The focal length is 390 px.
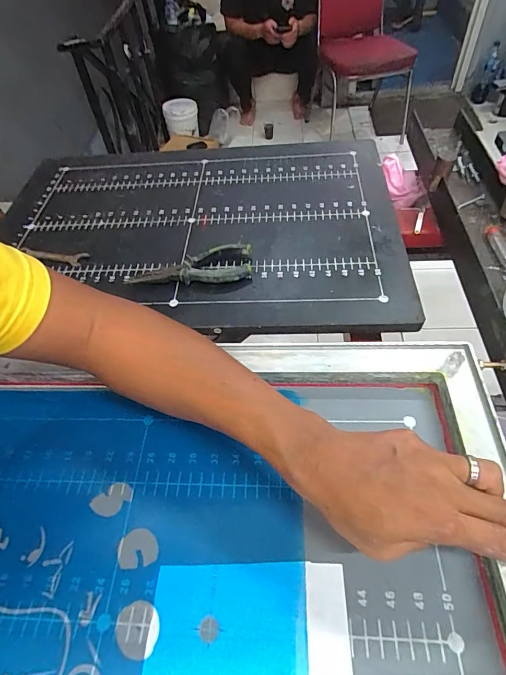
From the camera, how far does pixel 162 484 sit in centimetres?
35.4

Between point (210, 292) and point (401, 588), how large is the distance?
0.346m

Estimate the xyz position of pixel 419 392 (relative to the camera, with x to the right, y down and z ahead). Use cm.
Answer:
(16.2, 5.2, 38.2)

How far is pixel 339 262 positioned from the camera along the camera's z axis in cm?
49.1

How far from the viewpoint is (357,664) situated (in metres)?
0.272

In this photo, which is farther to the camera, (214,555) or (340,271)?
(340,271)

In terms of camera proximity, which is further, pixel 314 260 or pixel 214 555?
pixel 314 260

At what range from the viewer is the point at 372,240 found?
0.513m

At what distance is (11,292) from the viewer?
287 mm

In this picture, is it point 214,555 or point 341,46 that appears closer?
point 214,555

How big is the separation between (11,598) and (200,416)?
201mm

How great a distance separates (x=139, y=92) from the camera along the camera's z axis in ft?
7.116

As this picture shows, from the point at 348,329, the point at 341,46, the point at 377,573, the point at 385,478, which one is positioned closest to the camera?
the point at 385,478

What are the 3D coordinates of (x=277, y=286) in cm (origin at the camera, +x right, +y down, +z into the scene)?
(3.0, -6.5, 48.5)

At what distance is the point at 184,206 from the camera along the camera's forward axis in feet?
1.958

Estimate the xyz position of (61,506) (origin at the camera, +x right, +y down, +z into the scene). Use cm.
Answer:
(-16.6, 14.6, 34.9)

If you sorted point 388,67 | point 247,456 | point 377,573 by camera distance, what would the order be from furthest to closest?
point 388,67 > point 247,456 > point 377,573

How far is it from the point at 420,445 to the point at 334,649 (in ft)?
0.495

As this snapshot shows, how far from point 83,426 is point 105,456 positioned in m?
0.044

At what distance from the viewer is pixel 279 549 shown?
1.034 ft

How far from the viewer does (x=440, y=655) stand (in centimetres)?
27.1

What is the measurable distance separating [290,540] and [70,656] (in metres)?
0.175

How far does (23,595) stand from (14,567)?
0.076ft
